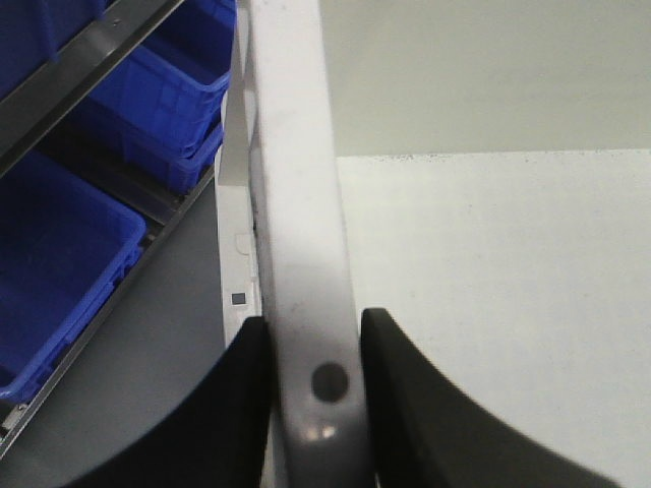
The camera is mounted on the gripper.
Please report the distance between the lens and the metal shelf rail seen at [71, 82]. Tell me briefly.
The depth of the metal shelf rail seen at [71, 82] is 50.0 cm.
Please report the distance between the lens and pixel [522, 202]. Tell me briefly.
The depth of pixel [522, 202] is 35.7 cm.
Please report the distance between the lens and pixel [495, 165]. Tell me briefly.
The depth of pixel [495, 165] is 35.7 cm.
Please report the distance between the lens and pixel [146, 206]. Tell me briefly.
The depth of pixel [146, 206] is 100.6 cm.
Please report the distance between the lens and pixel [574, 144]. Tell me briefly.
The depth of pixel [574, 144] is 36.1 cm.
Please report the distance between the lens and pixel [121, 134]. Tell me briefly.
The depth of pixel [121, 134] is 92.3 cm.
